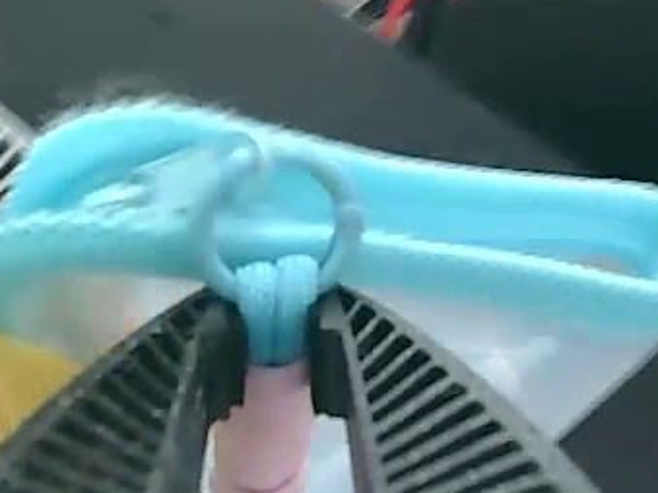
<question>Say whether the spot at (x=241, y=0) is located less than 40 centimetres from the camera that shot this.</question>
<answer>nope</answer>
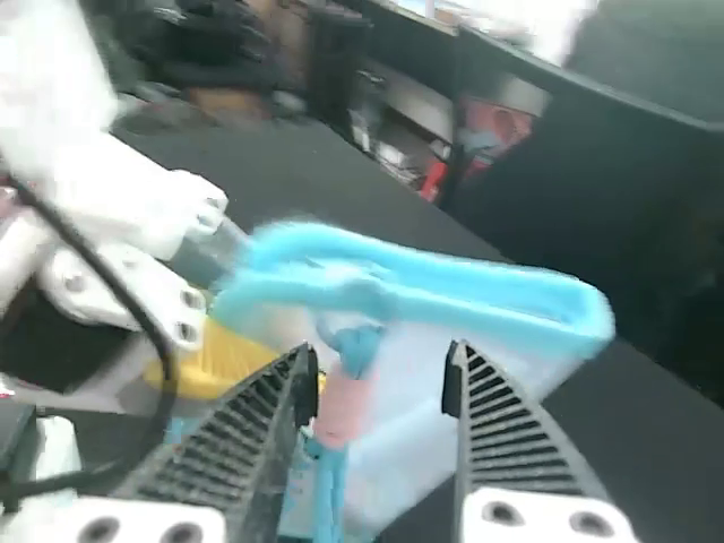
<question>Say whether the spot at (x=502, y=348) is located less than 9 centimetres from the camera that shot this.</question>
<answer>nope</answer>
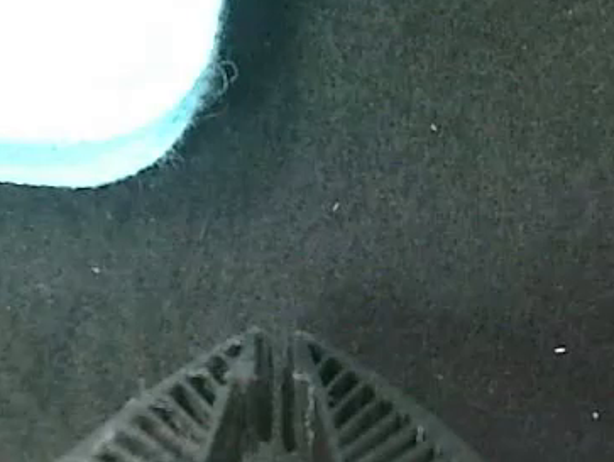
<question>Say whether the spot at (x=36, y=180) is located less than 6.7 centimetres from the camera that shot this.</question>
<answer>nope</answer>
